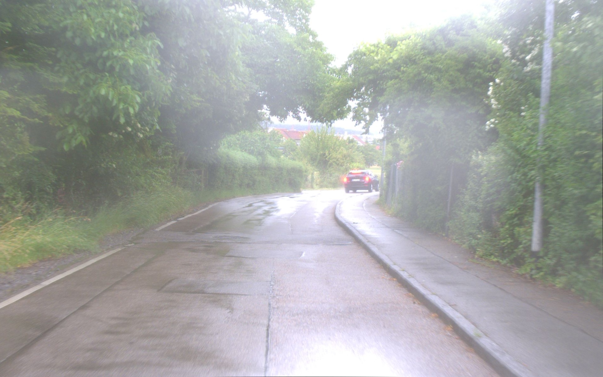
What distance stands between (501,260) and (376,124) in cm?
556

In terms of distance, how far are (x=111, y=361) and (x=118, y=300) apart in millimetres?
3842

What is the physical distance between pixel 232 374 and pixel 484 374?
1945mm

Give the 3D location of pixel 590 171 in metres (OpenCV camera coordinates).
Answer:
(3.26, -0.14, 12.06)

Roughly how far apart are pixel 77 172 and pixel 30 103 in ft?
13.0

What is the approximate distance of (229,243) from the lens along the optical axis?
889 inches

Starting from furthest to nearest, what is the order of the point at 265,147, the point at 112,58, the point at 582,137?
the point at 265,147
the point at 112,58
the point at 582,137

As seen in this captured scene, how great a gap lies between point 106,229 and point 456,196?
292 inches

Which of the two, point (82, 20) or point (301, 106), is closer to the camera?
point (82, 20)

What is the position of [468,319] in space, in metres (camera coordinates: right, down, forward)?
(1.65, 1.30, 10.52)

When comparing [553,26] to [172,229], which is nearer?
[553,26]

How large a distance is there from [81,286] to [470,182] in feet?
34.7

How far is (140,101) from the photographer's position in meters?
18.0

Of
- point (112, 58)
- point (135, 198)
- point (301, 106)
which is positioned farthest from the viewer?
point (301, 106)

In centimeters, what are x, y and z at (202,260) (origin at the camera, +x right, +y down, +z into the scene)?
(-163, 128, 1814)

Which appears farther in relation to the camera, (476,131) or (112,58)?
(476,131)

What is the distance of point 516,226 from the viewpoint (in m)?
16.2

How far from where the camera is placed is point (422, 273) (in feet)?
50.7

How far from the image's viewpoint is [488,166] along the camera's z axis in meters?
19.3

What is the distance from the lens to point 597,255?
1214 cm

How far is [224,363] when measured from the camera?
8558mm

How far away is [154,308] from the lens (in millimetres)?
11779

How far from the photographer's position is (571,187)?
12.9 meters
